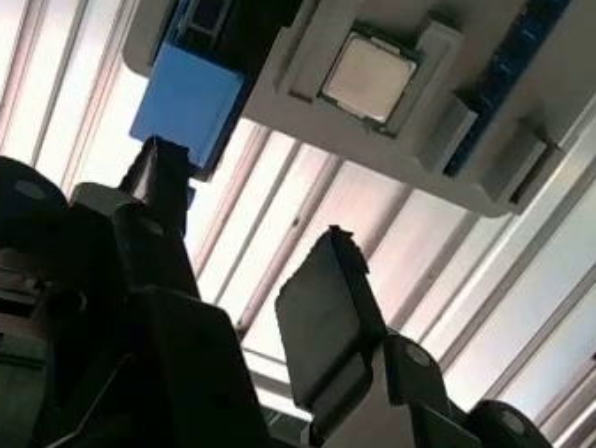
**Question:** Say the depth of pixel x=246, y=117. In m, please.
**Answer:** 0.338 metres.

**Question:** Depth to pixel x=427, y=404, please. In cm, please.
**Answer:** 10.9 centimetres.

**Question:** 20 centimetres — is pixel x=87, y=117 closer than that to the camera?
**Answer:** No.

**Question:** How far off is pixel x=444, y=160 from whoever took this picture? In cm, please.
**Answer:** 33.1 centimetres.

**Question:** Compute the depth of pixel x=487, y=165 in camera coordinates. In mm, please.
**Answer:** 356 millimetres.

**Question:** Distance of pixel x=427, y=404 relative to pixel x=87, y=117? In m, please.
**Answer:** 0.274 metres.

